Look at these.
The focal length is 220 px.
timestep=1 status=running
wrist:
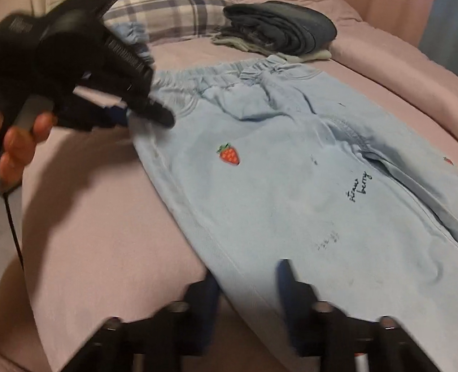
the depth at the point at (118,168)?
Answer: 6.7 inches
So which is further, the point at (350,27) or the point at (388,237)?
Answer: the point at (350,27)
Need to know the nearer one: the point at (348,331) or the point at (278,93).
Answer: the point at (348,331)
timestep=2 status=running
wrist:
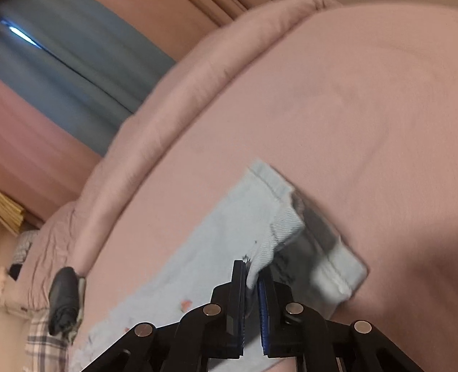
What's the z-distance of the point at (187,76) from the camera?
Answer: 21.7 inches
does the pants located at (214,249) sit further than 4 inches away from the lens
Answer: yes
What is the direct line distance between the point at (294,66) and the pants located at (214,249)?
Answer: 11.5 inches
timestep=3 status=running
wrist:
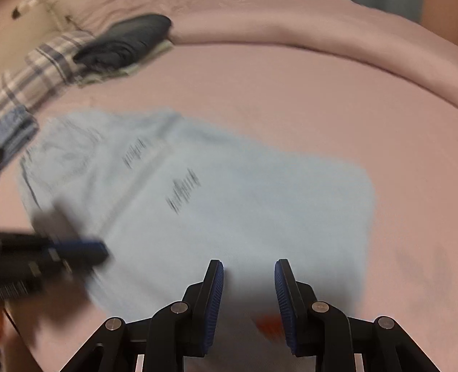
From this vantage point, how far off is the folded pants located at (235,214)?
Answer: 6.4 inches
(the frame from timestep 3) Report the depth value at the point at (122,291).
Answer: 5.3 inches
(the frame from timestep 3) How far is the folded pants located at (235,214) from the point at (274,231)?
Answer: 1.2 inches
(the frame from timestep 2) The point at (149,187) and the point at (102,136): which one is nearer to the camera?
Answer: the point at (149,187)
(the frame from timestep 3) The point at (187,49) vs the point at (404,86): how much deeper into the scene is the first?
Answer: 7.5 inches
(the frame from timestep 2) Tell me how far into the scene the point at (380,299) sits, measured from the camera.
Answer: 3.4 inches
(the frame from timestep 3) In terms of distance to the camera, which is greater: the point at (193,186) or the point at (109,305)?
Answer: the point at (193,186)
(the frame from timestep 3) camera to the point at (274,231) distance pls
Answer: 6.0 inches
